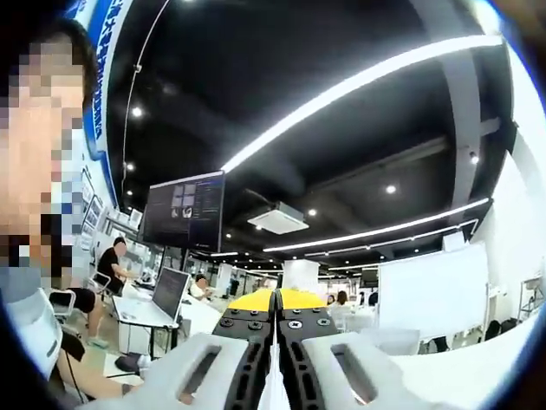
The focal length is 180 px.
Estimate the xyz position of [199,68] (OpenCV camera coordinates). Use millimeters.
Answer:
(-859, -1606, 1561)

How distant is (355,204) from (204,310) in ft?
10.560

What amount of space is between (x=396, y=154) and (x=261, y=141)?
75.49 inches

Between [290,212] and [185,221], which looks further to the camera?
[290,212]

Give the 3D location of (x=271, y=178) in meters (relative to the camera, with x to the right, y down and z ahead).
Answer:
(-0.023, -0.475, 3.204)

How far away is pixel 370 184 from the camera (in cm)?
284.9

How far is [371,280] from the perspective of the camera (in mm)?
2508

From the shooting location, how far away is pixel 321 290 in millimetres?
4916

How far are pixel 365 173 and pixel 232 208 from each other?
2.975 m

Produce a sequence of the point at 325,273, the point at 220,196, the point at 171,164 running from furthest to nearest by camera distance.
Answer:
the point at 325,273 > the point at 171,164 > the point at 220,196

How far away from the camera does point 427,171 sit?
2.207m

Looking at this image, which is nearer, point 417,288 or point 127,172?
point 417,288

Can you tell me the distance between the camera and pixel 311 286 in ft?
16.270

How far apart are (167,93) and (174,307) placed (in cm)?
247.0

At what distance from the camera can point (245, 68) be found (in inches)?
63.57

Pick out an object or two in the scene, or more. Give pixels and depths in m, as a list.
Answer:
- laptop [169,292]: 0.688 m
- long light strip [344,88]: 1.188 m
- hanging monitor [182,210]: 0.810 m

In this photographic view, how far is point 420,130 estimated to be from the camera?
69.74 inches

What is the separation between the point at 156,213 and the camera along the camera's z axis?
887 millimetres
